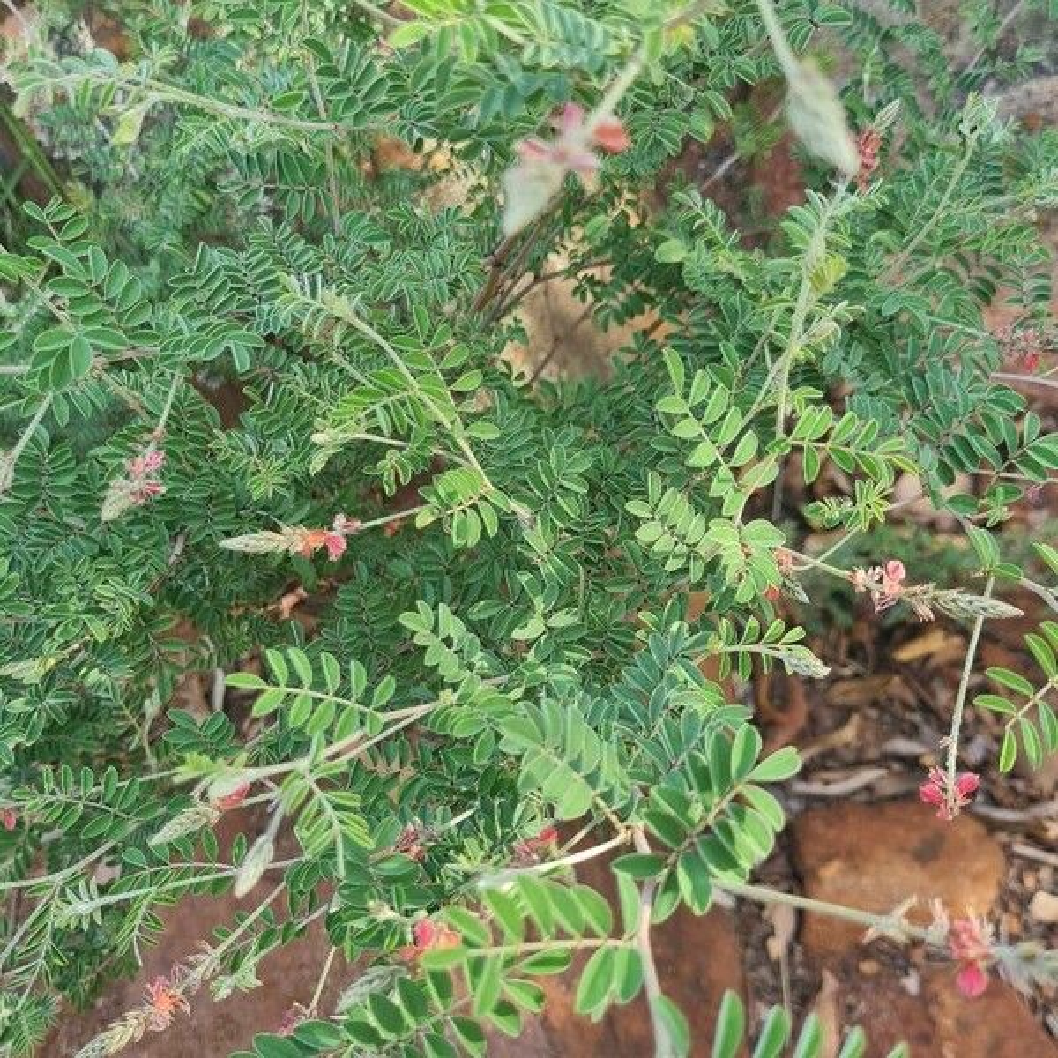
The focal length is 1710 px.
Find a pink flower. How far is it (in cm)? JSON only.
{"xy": [558, 163], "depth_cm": 38.1}
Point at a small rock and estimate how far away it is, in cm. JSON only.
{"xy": [891, 864], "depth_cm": 79.4}
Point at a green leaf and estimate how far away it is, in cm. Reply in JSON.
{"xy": [596, 981], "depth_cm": 41.4}
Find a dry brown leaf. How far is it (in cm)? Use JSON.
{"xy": [829, 1016], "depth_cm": 78.7}
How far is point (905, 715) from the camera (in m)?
0.868
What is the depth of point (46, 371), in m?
0.528
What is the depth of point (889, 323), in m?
0.640
